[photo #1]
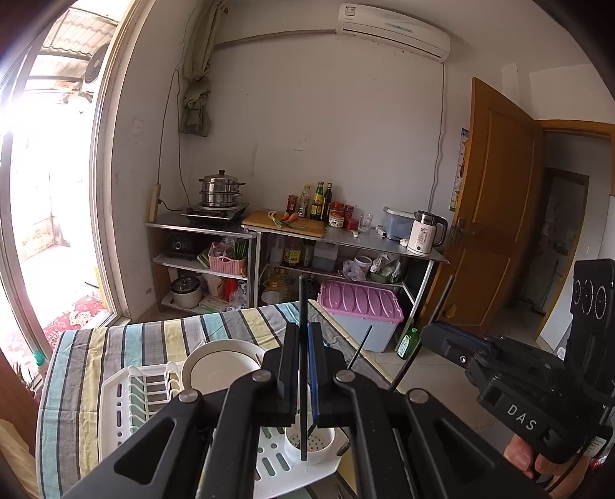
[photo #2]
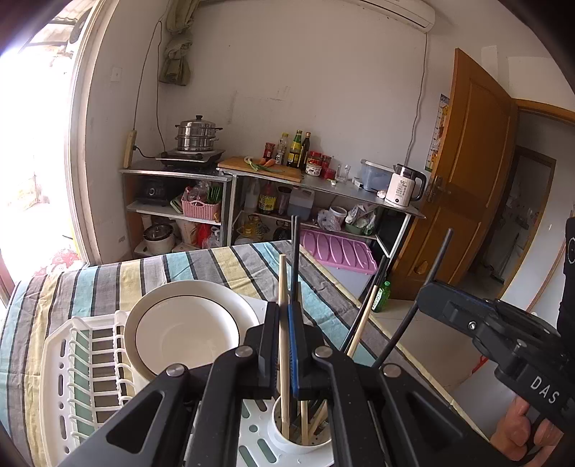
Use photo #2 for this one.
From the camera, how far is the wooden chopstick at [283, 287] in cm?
The picture puts the wooden chopstick at [283, 287] at a depth of 13.7 cm.
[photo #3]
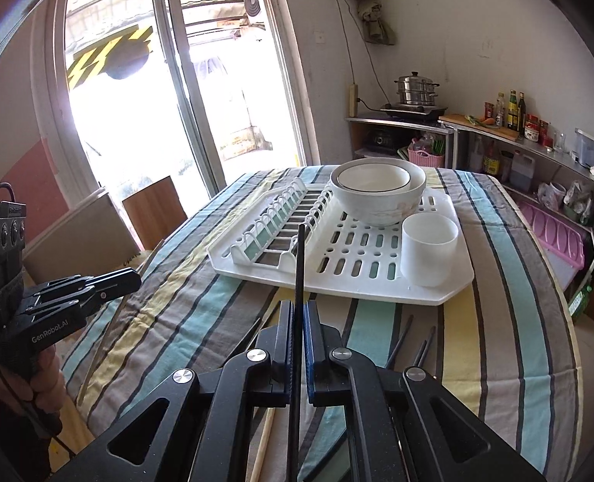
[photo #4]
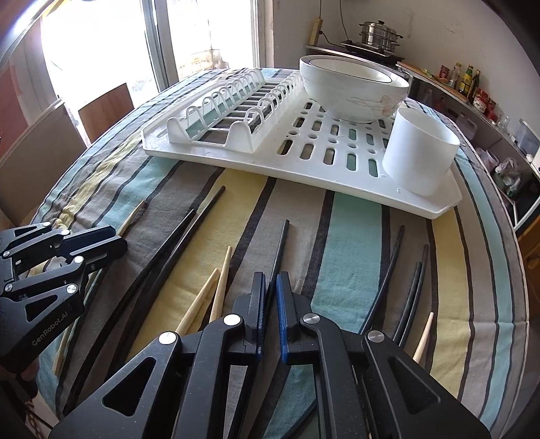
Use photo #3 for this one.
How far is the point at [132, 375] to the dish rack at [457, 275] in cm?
The distance of the point at [132, 375] from the dish rack at [457, 275] is about 42.5 cm.
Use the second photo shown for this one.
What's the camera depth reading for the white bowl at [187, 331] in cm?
The white bowl at [187, 331] appears at a camera distance of 23.3 cm.
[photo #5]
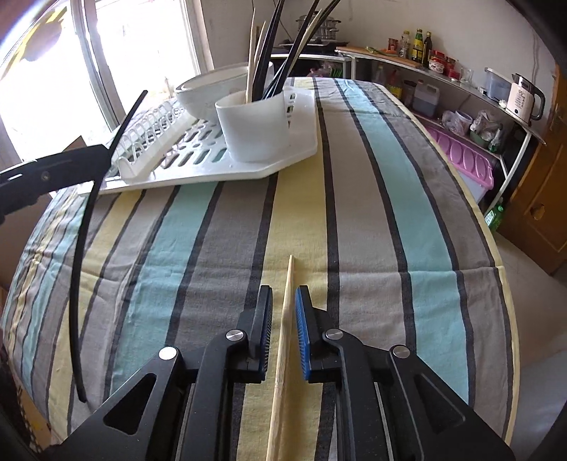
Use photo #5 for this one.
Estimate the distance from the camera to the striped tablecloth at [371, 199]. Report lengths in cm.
The z-distance from the camera to the striped tablecloth at [371, 199] is 18.0 cm.
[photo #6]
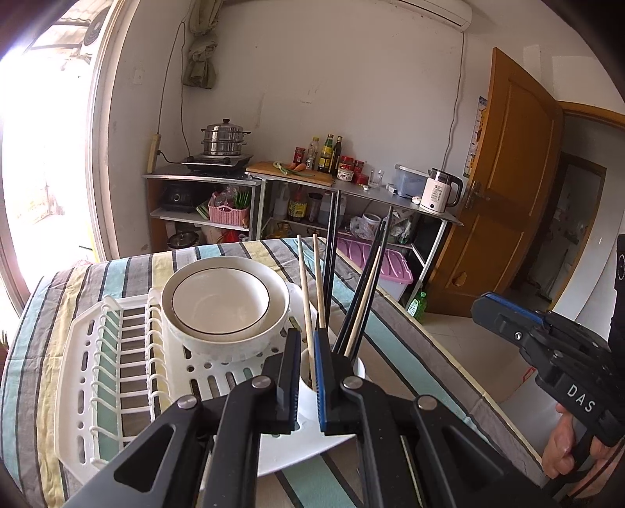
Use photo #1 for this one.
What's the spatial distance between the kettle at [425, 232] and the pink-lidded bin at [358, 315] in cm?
The real-world distance between the kettle at [425, 232] and the pink-lidded bin at [358, 315] is approximately 61.3 cm.
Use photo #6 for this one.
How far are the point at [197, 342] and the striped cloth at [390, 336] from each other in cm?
The actual distance between the point at [197, 342] and the striped cloth at [390, 336] is close to 29.4 cm.
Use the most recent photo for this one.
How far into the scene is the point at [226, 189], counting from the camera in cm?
The camera's distance to the point at [226, 189] comes out to 122.2 cm.
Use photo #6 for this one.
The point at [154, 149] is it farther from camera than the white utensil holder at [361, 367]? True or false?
true
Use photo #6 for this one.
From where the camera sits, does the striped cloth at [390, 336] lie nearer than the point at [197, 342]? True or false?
false
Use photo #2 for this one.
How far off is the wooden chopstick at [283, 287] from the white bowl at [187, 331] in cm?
Measured in 3D, the distance from the white bowl at [187, 331] to the wooden chopstick at [283, 287] is 16.6 cm.
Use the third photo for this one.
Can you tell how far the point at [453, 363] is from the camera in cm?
The point at [453, 363] lies at roughly 17.3 cm from the camera.
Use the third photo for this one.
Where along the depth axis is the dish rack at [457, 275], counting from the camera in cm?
Along the camera's viewing axis, the dish rack at [457, 275] is 23.3 cm out.
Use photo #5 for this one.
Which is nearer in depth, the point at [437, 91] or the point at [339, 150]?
Checking the point at [437, 91] against the point at [339, 150], the one with less depth is the point at [339, 150].
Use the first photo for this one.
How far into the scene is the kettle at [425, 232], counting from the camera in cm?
The distance from the camera to the kettle at [425, 232] is 117.6 cm.
